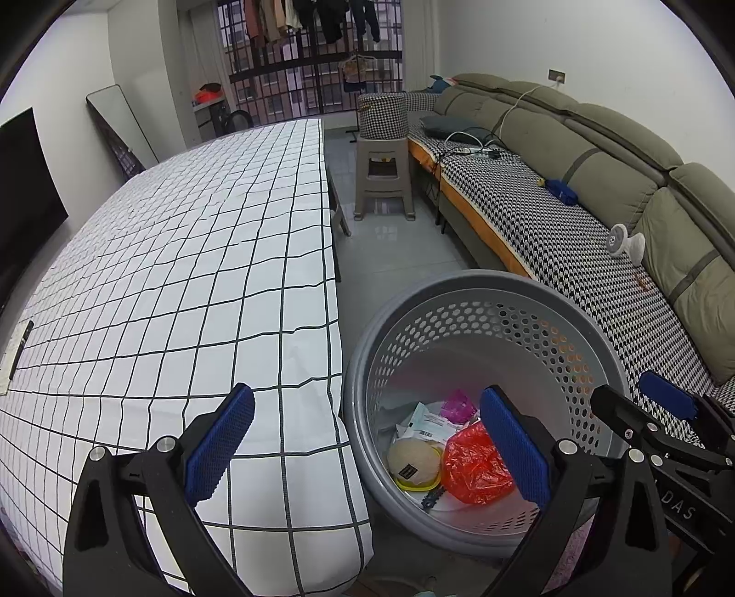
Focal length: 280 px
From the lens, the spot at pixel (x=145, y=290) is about 26 centimetres away.
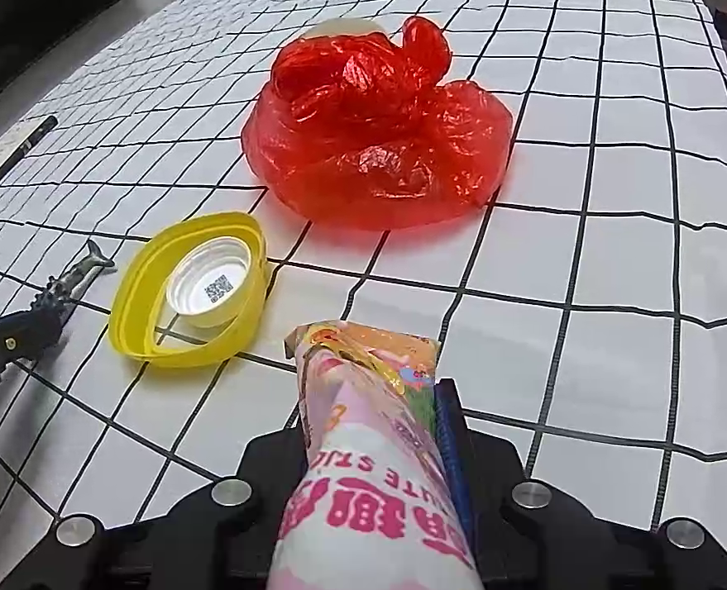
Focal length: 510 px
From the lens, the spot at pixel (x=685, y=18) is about 28 centimetres away.
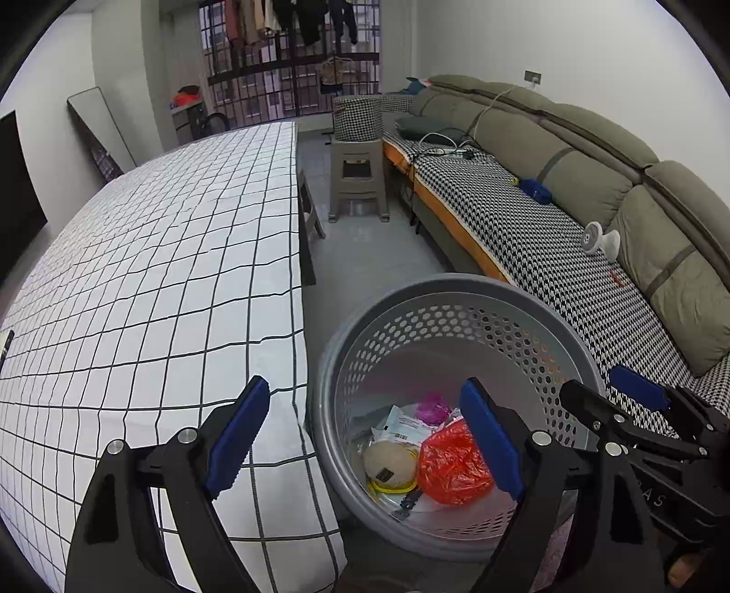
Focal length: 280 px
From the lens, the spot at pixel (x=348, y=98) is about 120 centimetres away.
